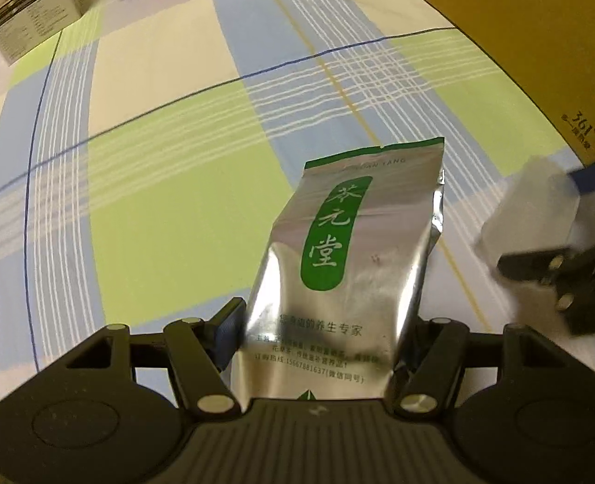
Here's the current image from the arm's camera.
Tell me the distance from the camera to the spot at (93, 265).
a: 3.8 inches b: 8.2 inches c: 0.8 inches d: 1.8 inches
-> b
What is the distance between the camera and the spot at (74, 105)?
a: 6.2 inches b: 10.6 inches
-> b
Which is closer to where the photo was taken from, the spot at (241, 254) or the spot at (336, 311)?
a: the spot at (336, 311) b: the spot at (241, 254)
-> a
